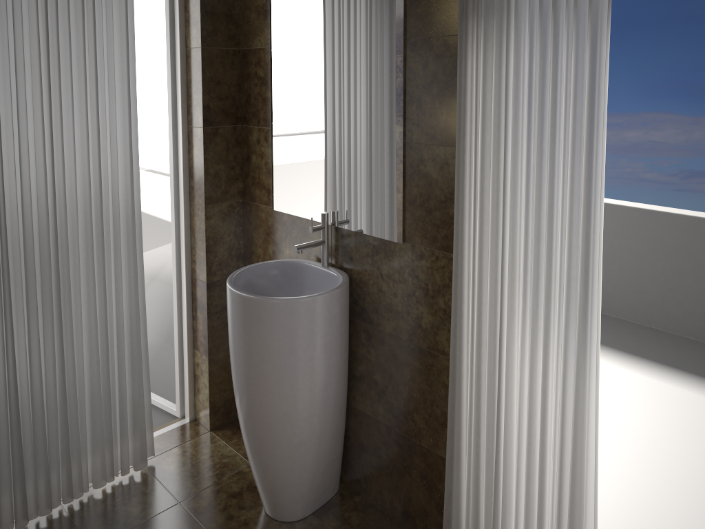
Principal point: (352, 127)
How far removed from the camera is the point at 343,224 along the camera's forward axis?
2.32m

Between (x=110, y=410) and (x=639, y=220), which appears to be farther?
(x=639, y=220)

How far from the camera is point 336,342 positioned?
7.00ft

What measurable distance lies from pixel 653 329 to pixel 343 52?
312 centimetres

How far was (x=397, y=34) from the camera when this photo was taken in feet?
6.76

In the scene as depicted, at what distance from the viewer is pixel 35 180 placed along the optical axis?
2.18 m

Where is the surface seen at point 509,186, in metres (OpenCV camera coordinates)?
(0.47, 0.17, 1.77)

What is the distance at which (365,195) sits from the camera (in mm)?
2221

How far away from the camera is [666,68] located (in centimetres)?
1471

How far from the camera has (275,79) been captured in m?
2.58

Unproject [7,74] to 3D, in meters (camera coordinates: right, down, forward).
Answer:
(-1.20, -0.19, 2.08)

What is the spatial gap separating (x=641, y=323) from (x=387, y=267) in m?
2.76

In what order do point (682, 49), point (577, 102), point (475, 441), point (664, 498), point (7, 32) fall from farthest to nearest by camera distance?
point (682, 49)
point (664, 498)
point (7, 32)
point (475, 441)
point (577, 102)

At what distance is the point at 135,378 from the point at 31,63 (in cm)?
133

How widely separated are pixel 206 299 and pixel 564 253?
5.65 ft

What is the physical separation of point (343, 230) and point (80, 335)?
1.10 m

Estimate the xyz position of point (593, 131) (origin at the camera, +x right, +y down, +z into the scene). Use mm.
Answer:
(632, 11, 1559)

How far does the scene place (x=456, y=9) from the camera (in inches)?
74.3

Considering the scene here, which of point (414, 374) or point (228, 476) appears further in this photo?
point (228, 476)

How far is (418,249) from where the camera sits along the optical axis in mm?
2060

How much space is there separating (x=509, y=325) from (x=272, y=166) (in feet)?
4.15

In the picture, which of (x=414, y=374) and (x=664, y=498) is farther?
(x=664, y=498)

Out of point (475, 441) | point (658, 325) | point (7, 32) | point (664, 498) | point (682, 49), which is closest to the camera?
point (475, 441)
